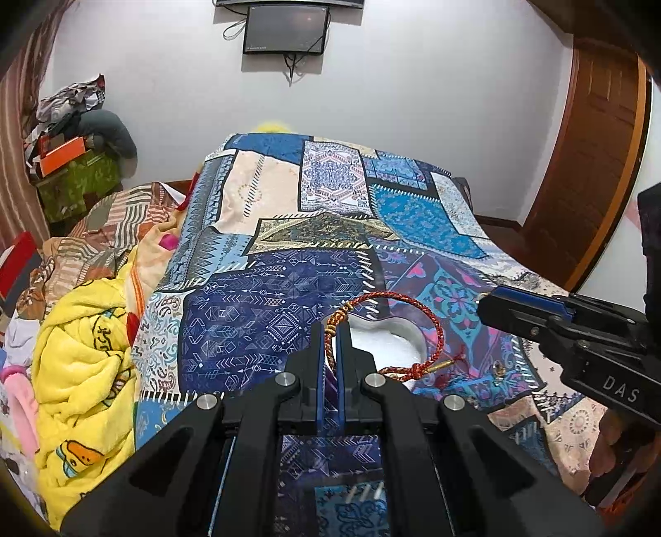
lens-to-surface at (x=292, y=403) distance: 0.072 m
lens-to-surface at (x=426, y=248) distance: 0.413 m
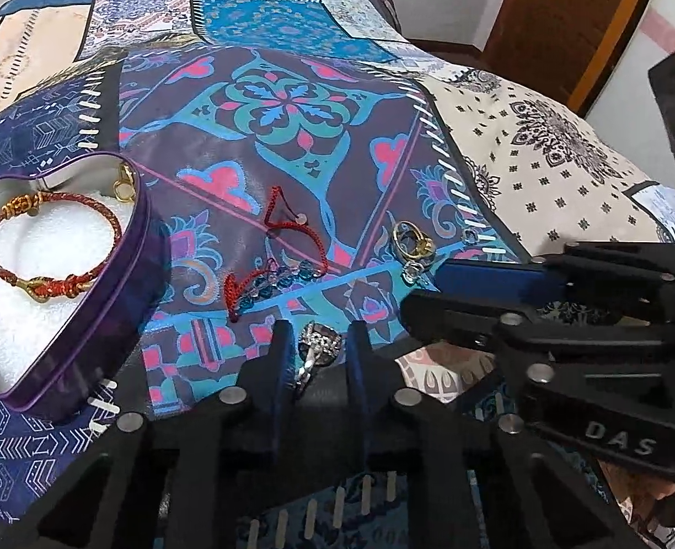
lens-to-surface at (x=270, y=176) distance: 0.147 m
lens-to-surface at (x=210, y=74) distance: 0.161 m
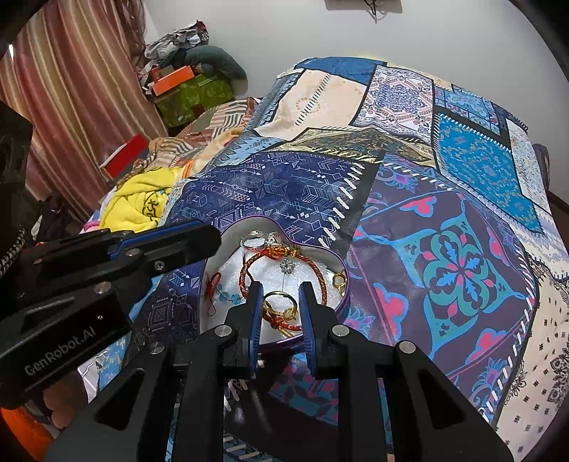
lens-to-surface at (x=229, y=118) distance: 0.832 m
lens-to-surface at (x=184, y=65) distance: 1.000 m
